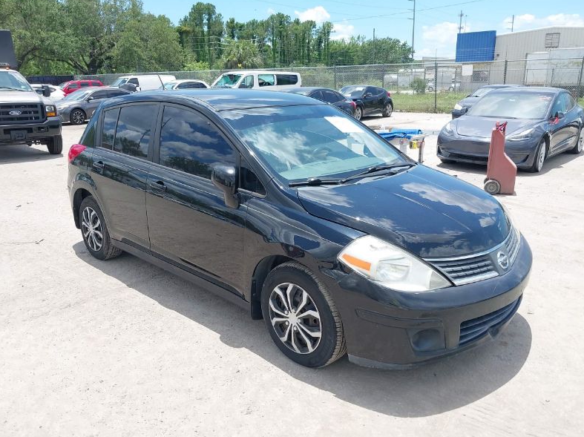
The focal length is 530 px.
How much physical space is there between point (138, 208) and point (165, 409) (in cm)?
211

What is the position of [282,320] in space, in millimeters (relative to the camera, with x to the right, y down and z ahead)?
(-65, 686, 3511)

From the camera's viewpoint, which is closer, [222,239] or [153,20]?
[222,239]

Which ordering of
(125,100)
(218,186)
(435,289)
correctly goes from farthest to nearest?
(125,100) → (218,186) → (435,289)

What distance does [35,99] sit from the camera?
12431mm

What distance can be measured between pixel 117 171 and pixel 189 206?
1.19 m

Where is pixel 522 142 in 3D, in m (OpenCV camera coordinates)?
(4.12, -1.35, 9.43)

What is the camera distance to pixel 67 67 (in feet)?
182

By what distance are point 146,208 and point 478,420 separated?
3105 mm

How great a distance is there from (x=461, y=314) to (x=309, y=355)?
3.25 feet

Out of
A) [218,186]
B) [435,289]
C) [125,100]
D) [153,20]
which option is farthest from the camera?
[153,20]

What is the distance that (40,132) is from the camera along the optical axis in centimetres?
1250

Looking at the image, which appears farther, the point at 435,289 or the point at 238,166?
the point at 238,166

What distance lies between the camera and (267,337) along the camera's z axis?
394 cm

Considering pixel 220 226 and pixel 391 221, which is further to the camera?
pixel 220 226

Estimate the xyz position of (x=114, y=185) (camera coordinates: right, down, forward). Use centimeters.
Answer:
(-168, -31, 497)

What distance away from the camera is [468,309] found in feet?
10.0

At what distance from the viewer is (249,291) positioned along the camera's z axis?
374cm

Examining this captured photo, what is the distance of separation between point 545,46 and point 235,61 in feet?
109

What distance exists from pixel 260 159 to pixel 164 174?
41.5 inches

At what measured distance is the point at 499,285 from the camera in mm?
3229

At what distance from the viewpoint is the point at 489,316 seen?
3.25m

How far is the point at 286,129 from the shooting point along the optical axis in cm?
417
